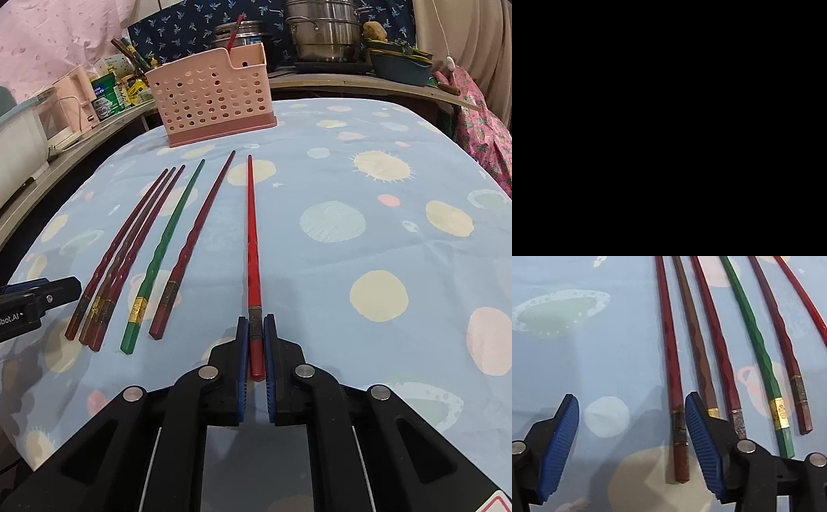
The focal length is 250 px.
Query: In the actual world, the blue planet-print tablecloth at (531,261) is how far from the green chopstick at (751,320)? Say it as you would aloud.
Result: Eighteen centimetres.
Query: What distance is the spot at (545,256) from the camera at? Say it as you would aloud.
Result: Seventeen centimetres.
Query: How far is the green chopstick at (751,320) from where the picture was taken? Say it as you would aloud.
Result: Seventeen centimetres.
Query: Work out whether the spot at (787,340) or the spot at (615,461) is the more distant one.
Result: The spot at (787,340).
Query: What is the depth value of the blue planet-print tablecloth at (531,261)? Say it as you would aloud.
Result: Seventeen centimetres.
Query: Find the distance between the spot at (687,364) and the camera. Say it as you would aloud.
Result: Sixteen centimetres.
